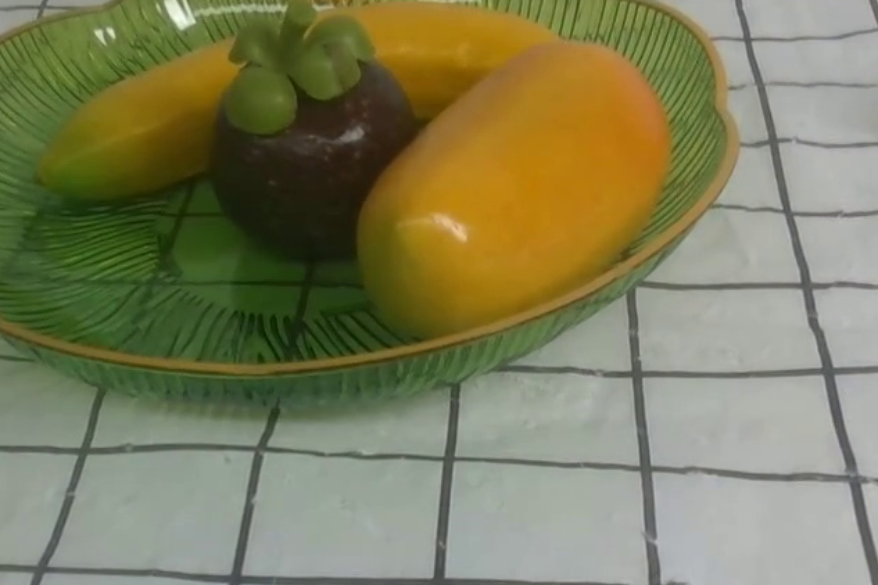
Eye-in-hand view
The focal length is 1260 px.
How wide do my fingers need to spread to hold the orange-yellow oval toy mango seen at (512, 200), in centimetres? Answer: 5.8cm
